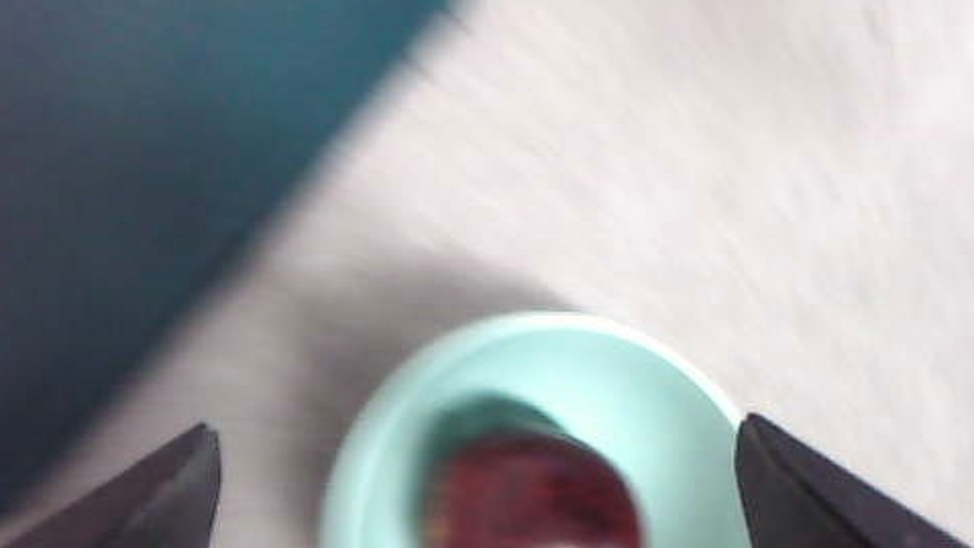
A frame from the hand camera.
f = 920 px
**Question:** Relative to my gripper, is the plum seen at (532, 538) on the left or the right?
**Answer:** Right, I think.

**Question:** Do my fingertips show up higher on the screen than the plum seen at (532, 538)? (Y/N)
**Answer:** Y.

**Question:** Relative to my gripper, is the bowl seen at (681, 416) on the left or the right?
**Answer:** Right, I think.

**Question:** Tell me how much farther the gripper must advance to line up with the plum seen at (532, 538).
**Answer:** Looks like 88 millimeters.

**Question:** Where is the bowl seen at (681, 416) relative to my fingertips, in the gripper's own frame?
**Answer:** It's 57 millimeters to the right, 76 millimeters down and 127 millimeters forward.

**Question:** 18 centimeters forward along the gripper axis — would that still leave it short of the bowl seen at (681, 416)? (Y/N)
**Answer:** N.

